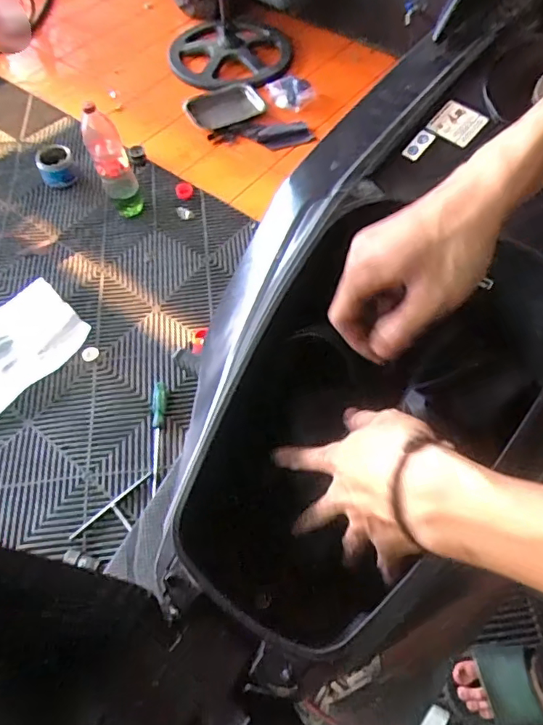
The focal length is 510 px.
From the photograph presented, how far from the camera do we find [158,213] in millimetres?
1456

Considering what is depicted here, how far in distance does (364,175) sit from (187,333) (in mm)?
839

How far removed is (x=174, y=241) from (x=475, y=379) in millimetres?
1117

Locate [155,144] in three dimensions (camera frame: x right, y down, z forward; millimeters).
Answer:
(-353, -663, 1544)

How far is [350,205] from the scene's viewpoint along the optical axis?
1.417ft

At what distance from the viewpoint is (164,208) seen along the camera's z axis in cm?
146.4

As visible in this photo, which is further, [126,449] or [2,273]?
[2,273]

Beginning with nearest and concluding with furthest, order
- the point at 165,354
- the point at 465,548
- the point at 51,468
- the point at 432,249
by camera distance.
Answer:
1. the point at 465,548
2. the point at 432,249
3. the point at 51,468
4. the point at 165,354

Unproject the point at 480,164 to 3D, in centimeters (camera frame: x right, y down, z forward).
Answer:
(13.0, -12.3, 31.5)

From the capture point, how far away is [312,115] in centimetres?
168.8

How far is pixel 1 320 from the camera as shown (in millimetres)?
1240

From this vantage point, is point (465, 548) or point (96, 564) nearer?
point (465, 548)

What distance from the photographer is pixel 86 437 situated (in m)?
1.117

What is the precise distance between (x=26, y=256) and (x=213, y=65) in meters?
1.025

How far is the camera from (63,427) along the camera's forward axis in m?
1.126

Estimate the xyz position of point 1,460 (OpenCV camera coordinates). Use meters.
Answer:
(-0.582, 0.212, 1.092)

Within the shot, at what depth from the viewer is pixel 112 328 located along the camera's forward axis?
4.120ft

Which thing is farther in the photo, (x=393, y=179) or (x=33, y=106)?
(x=33, y=106)

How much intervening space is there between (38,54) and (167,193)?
1.074 metres

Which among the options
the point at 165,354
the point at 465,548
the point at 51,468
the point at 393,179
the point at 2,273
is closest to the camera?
the point at 465,548

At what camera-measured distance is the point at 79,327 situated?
4.076ft

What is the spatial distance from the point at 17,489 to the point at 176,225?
79.5cm

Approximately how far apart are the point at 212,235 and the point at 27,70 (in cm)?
129.1
